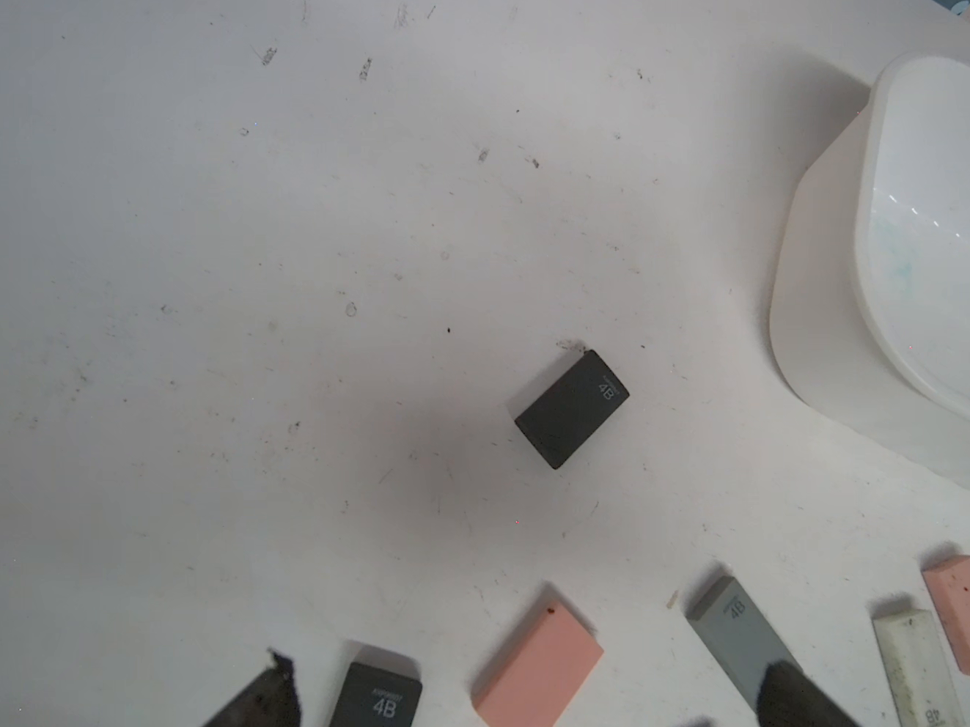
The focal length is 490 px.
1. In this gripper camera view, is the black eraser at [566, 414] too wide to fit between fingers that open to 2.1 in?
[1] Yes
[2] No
[2]
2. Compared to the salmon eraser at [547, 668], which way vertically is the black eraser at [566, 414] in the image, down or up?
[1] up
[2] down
[1]
